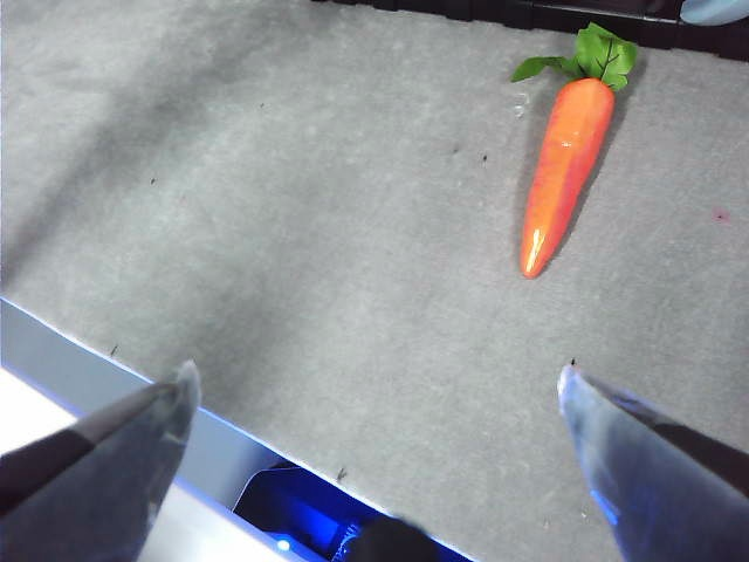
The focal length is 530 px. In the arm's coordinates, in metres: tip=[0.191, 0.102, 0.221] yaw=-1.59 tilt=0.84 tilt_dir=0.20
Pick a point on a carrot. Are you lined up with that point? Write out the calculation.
Carrot: at (564, 176)
Where the gripper would land if lowered vertically: (465, 470)
Offset right in the picture: about 0.079 m
Offset up in the picture: about 0.175 m
Picture right, in the arm's axes = (cos(yaw), sin(yaw)) = (cos(-1.59), sin(-1.59)) = (-0.019, -1.000)
Picture up, in the arm's axes = (-sin(yaw), cos(yaw)) = (1.000, -0.019)
Move = offset right * picture right + offset up * picture up = 0.079 * (-0.019, -1.000) + 0.175 * (1.000, -0.019) = (0.173, -0.082) m
Goal = tip + move = (0.191, 0.102) + (0.173, -0.082) = (0.364, 0.020) m
Length of the move = sqrt(0.173^2 + (-0.082)^2) = 0.191 m
Lined up (within 0.02 m)? 0.191 >= 0.02, so no
